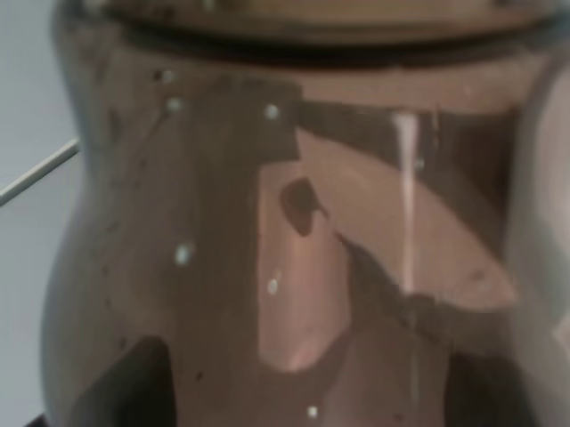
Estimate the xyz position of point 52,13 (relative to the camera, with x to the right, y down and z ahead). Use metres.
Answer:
(-0.148, -0.126, 0.351)

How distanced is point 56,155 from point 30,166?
0.055 ft

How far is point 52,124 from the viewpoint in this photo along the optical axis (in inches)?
13.71

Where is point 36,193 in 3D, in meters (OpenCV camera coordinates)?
(-0.153, -0.011, 0.339)

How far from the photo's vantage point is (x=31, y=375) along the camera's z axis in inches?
12.57

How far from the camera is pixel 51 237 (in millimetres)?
336

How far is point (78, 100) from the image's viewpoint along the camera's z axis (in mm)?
342

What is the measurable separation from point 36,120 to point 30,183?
41 millimetres

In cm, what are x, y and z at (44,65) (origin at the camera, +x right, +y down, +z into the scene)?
(-15.3, -9.3, 35.0)

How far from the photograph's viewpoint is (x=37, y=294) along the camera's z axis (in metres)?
0.328

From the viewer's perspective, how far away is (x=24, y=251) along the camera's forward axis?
0.331 meters

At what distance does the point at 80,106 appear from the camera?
13.41 inches

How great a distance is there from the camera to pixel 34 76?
348 millimetres

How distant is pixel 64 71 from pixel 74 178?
68mm

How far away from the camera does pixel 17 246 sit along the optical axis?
330mm
